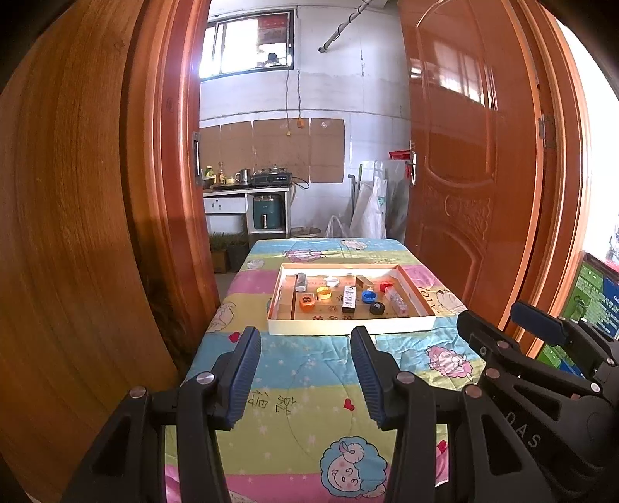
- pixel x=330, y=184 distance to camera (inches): 88.0
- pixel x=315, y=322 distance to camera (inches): 15.0
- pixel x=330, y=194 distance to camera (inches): 88.6
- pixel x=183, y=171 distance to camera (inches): 12.4
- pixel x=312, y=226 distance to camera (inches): 92.8
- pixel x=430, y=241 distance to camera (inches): 40.4
